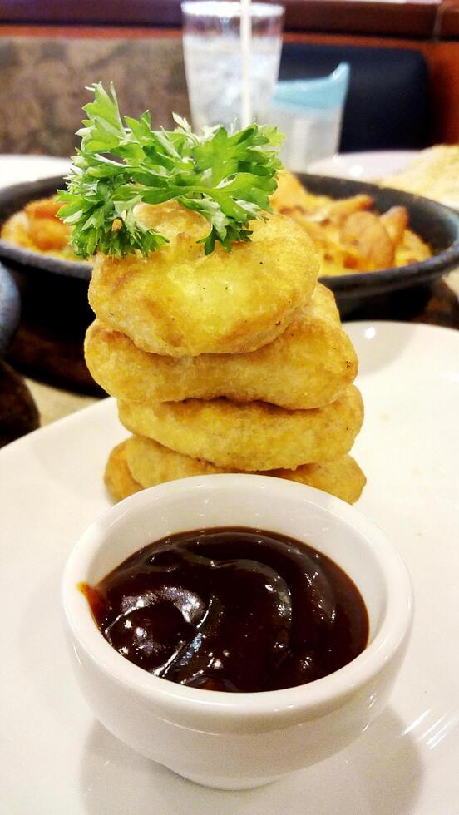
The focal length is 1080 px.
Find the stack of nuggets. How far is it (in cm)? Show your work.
Position in the image: (224, 359)
Edges: (105, 257), (359, 494)
Size in pixels = sqrt((359 - 105)^2 + (494 - 257)^2) = 347 px
Actual size ≈ 8.2 cm
Distance from the camera = focal length * actual size / size in pixels = 1080 * 8.2 / 347 = 25.5 cm
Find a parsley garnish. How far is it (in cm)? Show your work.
Position in the image: (163, 177)
Edges: (60, 190), (276, 170)
Size in pixels = sqrt((276 - 60)^2 + (190 - 170)^2) = 217 px
Actual size ≈ 4.8 cm
Distance from the camera = focal length * actual size / size in pixels = 1080 * 4.8 / 217 = 23.9 cm
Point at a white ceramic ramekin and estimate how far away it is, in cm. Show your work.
Position in the image: (220, 716)
Edges: (73, 656), (410, 616)
Size in pixels = sqrt((410 - 73)^2 + (656 - 616)^2) = 339 px
Actual size ≈ 6.7 cm
Distance from the camera = focal length * actual size / size in pixels = 1080 * 6.7 / 339 = 21.3 cm
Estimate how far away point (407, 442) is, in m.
0.33
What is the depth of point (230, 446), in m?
0.26
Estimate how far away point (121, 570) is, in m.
0.24
